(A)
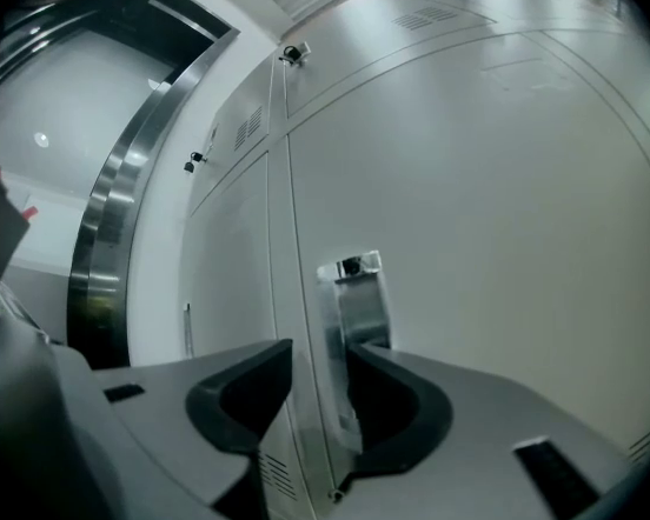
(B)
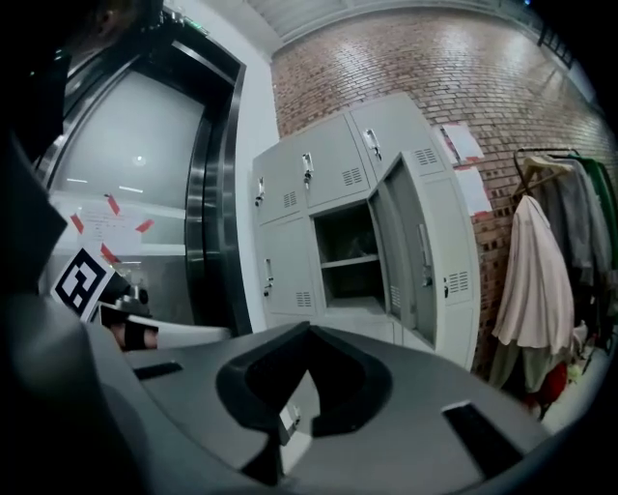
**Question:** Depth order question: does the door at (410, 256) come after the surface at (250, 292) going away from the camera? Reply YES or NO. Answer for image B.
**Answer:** NO

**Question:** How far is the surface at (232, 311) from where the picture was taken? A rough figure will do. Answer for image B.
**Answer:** approx. 22 in

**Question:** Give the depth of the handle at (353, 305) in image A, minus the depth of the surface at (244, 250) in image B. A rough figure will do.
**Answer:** -23 in

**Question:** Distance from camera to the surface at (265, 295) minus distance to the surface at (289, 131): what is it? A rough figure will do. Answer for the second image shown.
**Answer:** approx. -22 in

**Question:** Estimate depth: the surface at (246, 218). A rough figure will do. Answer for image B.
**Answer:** approx. 29 in

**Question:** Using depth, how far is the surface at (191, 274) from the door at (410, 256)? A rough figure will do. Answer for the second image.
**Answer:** approx. 34 in

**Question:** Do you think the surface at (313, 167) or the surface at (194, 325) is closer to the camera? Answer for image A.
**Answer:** the surface at (313, 167)

